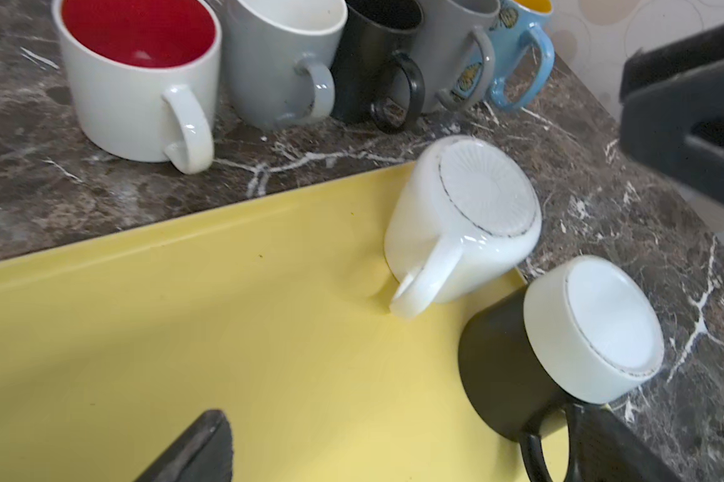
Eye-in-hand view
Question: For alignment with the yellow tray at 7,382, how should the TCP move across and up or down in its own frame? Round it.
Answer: It's 18 centimetres to the left and 7 centimetres down in the gripper's frame.

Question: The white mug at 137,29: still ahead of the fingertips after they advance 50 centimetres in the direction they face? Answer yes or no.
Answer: No.

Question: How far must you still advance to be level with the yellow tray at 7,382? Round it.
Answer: Roughly 8 centimetres ahead of the tips.

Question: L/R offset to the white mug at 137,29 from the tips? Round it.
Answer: Approximately 17 centimetres to the left.

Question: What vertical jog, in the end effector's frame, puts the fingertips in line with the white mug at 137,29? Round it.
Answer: I'd say 6 centimetres up.

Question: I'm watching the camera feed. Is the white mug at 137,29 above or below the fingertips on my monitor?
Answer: In the picture, the white mug at 137,29 is above the fingertips.

